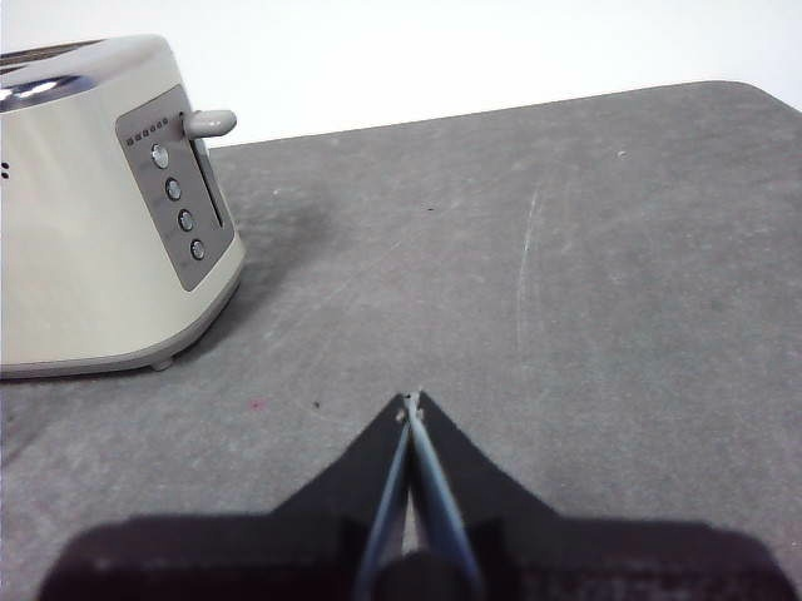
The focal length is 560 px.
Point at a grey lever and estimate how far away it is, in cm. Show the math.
Pixel: (204, 124)
Opposite edges: (185, 127), (235, 119)
Size in the image = √((235 - 185)² + (127 - 119)²) = 51 px
Real size ≈ 3.1 cm
Distance = focal length · real size / size in the image = 560 · 3.1 / 51 = 34.0 cm
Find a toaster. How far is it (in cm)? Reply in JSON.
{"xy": [123, 251], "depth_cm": 31.7}
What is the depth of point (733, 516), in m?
0.227
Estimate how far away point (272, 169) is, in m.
0.675
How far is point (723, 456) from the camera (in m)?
0.250
